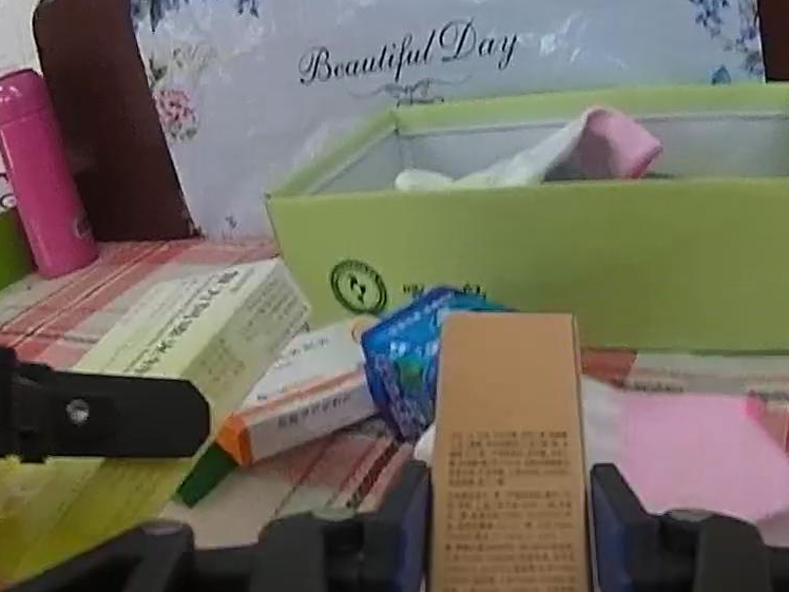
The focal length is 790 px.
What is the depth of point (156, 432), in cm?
15.4
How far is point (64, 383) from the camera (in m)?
0.136
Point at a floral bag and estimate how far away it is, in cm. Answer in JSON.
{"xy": [451, 61], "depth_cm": 51.3}
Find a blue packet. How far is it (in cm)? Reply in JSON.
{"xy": [415, 357], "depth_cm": 31.4}
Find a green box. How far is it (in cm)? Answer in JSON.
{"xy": [557, 262], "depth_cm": 36.9}
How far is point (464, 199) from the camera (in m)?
0.368
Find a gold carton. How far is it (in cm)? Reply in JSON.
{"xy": [510, 483], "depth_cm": 13.1}
